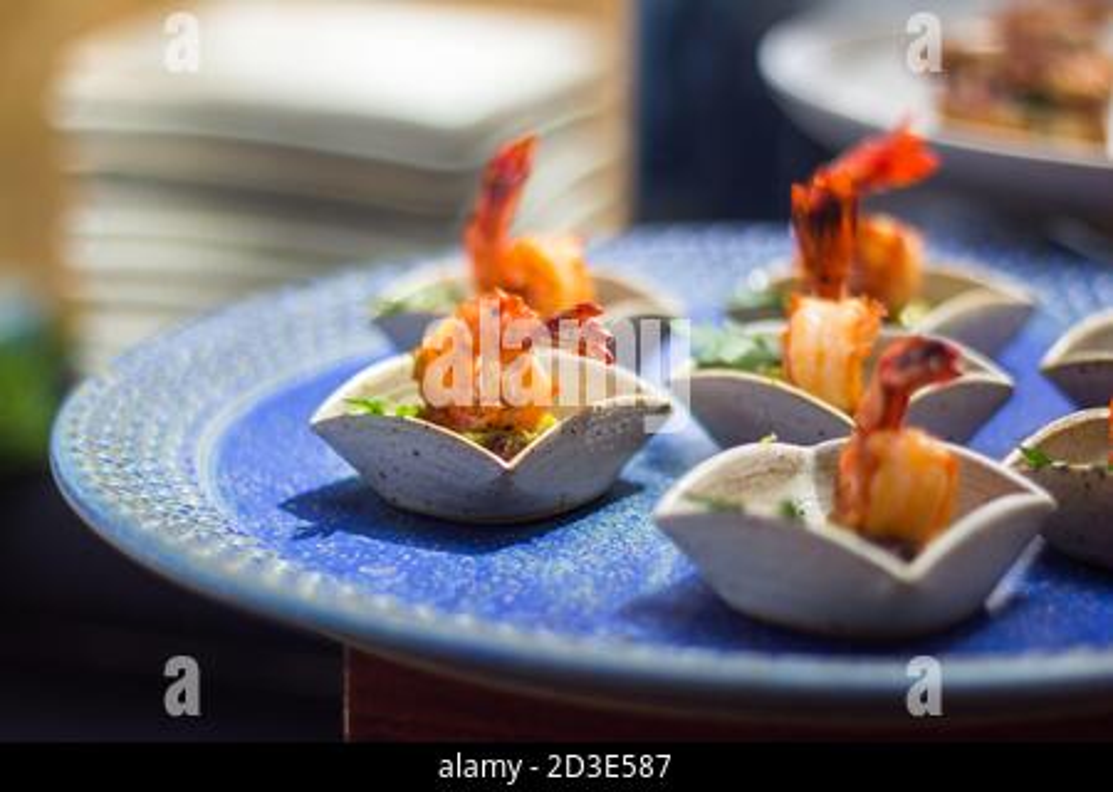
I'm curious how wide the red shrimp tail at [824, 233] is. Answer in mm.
16mm

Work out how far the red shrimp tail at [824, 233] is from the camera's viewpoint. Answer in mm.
737mm

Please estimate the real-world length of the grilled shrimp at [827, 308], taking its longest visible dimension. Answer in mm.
61mm

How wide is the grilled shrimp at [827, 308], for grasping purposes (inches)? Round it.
1in

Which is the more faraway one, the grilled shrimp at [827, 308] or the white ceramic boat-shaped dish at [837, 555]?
the grilled shrimp

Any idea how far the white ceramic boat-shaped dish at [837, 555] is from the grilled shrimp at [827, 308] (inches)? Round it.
5in

